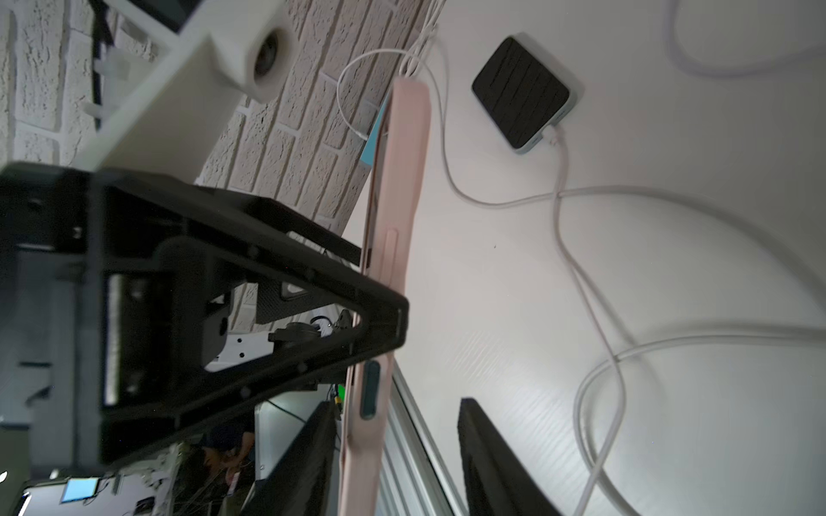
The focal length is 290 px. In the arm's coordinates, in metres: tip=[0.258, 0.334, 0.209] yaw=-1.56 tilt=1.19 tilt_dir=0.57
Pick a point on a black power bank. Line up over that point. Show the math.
Black power bank: at (523, 98)
Going straight down, the gripper lands at: (402, 418)
Gap right in the image ≈ -0.013 m, after correcting for the viewing angle (in raw pixels, the point is right of the landing spot)
Gap up in the image ≈ 0.292 m
Image right, in the arm's axes = (cos(yaw), sin(yaw)) = (cos(-1.56), sin(-1.56)) = (0.011, -1.000)
Image up, in the arm's axes = (-sin(yaw), cos(yaw)) = (1.000, 0.011)
Move = gap right * image right + gap up * image up = -0.013 * (0.011, -1.000) + 0.292 * (1.000, 0.011) = (0.292, 0.016) m
Target = tip + move = (0.258, 0.334) + (0.292, 0.016) = (0.550, 0.350) m
Length of the move = sqrt(0.292^2 + 0.016^2) = 0.292 m
Already lined up (within 0.02 m)? 0.292 >= 0.02, so no
